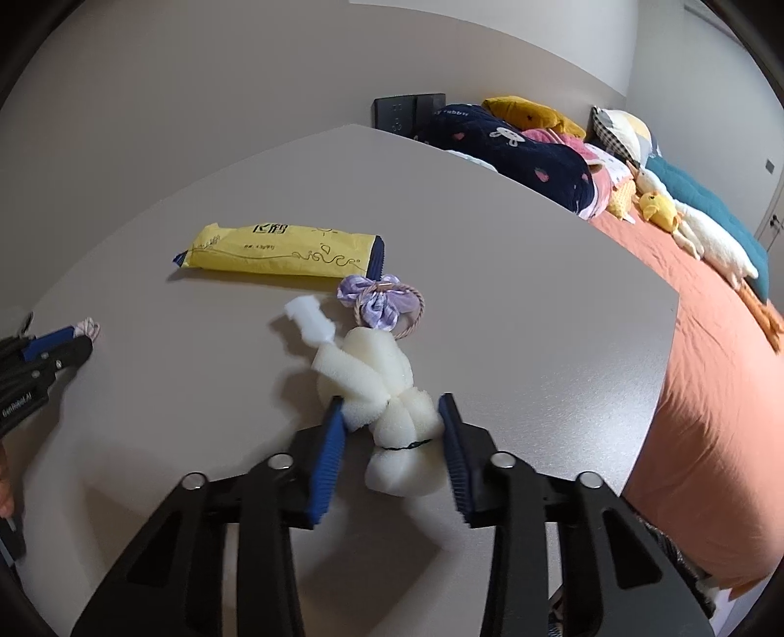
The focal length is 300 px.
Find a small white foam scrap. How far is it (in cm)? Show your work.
Position in the image: (308, 319)
Opposite edges: (299, 330), (323, 313)
Span in pixels = √((323 − 299)² + (330 − 313)²) = 29 px
Physical span ≈ 1.5 cm
Distance from the camera = focal length × physical span ÷ span in pixels = 300 × 1.5 ÷ 29 = 15.5 cm
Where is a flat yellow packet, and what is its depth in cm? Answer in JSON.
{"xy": [284, 247], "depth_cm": 17.0}
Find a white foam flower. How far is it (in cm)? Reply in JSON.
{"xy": [382, 386], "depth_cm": 11.2}
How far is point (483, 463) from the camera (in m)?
0.076
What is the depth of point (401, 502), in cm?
10.6
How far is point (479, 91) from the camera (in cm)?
50.1
